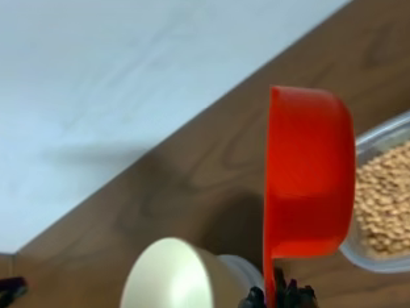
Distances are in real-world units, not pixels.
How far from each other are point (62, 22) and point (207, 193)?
0.280 metres

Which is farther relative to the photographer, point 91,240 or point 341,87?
point 91,240

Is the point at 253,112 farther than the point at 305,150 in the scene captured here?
Yes

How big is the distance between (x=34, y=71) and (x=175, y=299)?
0.340 meters

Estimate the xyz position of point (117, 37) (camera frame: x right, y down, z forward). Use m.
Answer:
(-0.103, -0.140, 0.542)

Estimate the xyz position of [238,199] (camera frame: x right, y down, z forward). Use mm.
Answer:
(46, 60, 560)

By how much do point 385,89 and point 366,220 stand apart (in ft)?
0.507

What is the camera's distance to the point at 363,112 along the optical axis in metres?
0.444

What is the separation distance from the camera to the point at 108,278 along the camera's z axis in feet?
2.510

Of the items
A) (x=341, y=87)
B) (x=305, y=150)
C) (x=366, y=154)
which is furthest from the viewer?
(x=341, y=87)

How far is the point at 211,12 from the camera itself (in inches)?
20.18

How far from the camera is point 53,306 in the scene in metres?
0.903

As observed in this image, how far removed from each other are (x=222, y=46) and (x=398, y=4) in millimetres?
220

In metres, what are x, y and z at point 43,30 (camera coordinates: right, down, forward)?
(-0.184, -0.141, 0.529)

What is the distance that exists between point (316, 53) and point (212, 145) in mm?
203

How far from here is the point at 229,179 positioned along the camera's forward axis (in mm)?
585

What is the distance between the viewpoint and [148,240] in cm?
70.1

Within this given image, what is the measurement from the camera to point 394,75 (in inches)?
16.78

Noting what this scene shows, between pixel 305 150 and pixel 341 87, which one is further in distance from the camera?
pixel 341 87

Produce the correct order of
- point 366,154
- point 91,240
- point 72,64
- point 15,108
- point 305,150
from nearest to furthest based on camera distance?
point 305,150, point 366,154, point 72,64, point 15,108, point 91,240

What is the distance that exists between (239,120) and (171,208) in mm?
180

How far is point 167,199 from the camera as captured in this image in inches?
27.10

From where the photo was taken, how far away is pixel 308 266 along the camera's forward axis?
0.447 metres
